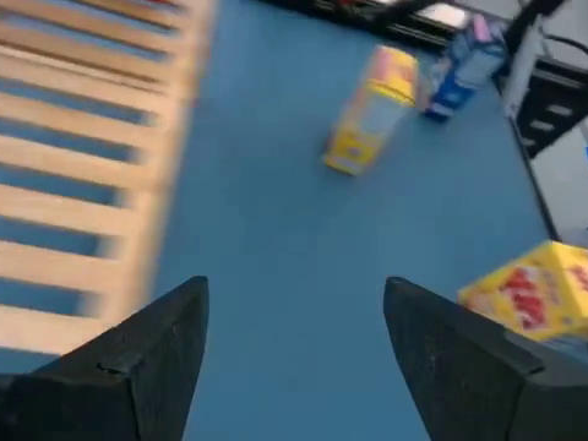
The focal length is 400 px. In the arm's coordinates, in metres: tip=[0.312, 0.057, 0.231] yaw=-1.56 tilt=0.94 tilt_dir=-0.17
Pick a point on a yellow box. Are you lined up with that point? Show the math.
Yellow box: pixel (545, 295)
Going straight down, the gripper lands at: (204, 409)
Offset right in the picture ≈ 0.261 m
Offset up in the picture ≈ 0.081 m
Picture right, in the arm's axes = (cos(yaw), sin(yaw)) = (cos(-1.56), sin(-1.56)) = (0.011, -1.000)
Picture up, in the arm's axes = (-sin(yaw), cos(yaw)) = (1.000, 0.011)
Move = offset right × picture right + offset up × picture up = 0.261 × (0.011, -1.000) + 0.081 × (1.000, 0.011) = (0.084, -0.260) m
Goal = tip + move = (0.312, 0.057) + (0.084, -0.260) = (0.396, -0.203) m
Distance to move = √(0.084² + (-0.260)²) = 0.273 m
Lined up (within 0.02 m)? 0.273 ≥ 0.02, so no
